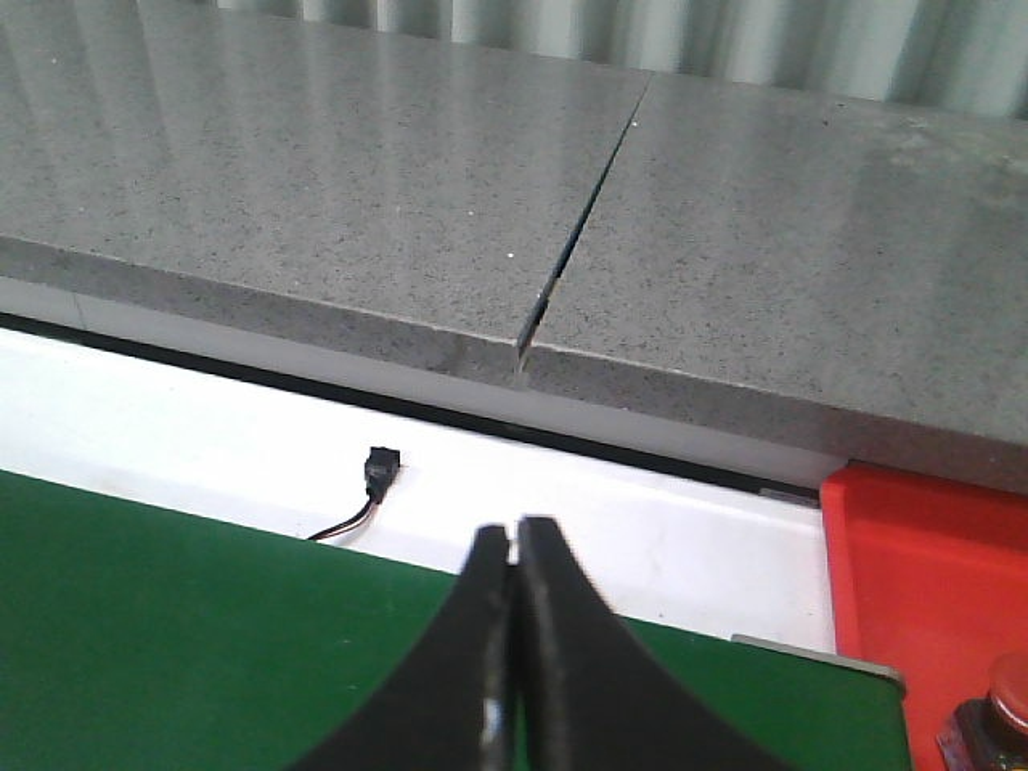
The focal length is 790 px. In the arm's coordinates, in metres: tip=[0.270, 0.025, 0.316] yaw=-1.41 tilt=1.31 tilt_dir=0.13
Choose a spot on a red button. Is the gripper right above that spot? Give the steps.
Red button: pixel (1007, 673)
Where the gripper would land: below the picture
Offset right in the picture ~ 0.241 m
Offset up in the picture ~ 0.139 m
Picture right, in the arm's axes = (cos(yaw), sin(yaw)) = (cos(-1.41), sin(-1.41)) = (0.160, -0.987)
Picture up, in the arm's axes = (-sin(yaw), cos(yaw)) = (0.987, 0.160)
Move = offset right * picture right + offset up * picture up = 0.241 * (0.160, -0.987) + 0.139 * (0.987, 0.160) = (0.176, -0.216) m
New position = tip + move = (0.270, 0.025) + (0.176, -0.216) = (0.446, -0.191) m
Distance to move = sqrt(0.176**2 + (-0.216)**2) = 0.279 m
Lined up (within 0.02 m)? 0.279 >= 0.02, so no
